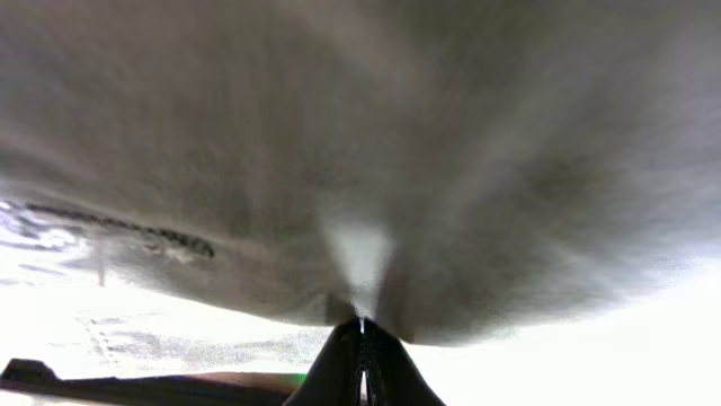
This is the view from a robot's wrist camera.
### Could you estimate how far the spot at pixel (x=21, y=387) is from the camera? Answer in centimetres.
It's roughly 22.5 cm from the lens.

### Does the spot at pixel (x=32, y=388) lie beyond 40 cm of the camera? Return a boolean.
false

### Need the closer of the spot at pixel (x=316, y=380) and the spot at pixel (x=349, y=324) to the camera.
Closer: the spot at pixel (x=316, y=380)

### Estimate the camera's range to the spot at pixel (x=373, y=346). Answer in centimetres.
7.6 cm, roughly.

